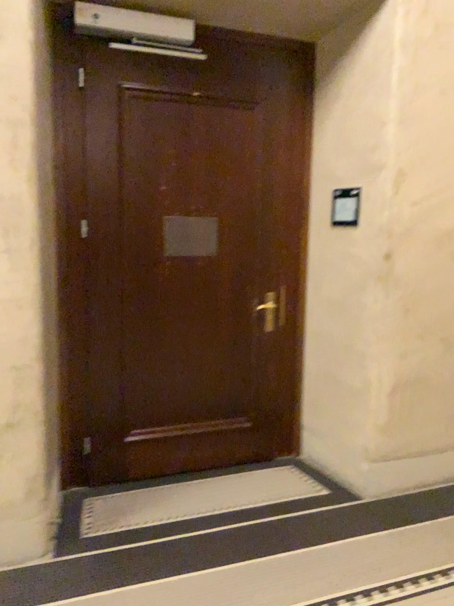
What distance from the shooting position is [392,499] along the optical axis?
2.81 m

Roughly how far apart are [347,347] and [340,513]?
2.88 ft

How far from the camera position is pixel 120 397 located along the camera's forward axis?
2.87 m

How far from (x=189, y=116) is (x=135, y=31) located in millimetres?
484

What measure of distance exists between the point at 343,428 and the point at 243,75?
2077mm

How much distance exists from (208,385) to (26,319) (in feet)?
4.13

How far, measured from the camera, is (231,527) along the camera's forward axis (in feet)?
8.21

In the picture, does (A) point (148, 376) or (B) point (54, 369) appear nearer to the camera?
(B) point (54, 369)

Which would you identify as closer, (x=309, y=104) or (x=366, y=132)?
(x=366, y=132)

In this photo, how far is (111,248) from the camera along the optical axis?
2729mm

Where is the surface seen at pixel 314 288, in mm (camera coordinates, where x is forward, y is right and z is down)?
(3096, 528, -76)

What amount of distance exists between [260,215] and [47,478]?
5.94 ft

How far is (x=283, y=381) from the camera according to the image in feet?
10.6

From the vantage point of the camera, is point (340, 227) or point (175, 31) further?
point (340, 227)

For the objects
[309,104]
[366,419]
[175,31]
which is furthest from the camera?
[309,104]

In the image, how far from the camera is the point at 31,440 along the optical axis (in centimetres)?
222

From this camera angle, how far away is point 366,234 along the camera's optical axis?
2.70 m

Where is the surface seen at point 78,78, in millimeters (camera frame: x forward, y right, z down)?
(2549, -753, -1119)

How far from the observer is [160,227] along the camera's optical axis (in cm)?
280

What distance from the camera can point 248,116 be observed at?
2.88 meters

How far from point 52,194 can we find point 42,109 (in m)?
0.41

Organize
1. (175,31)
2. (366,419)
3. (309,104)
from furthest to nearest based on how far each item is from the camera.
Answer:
(309,104) → (366,419) → (175,31)

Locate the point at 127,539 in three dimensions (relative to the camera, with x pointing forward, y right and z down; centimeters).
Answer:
(240, -47, 113)
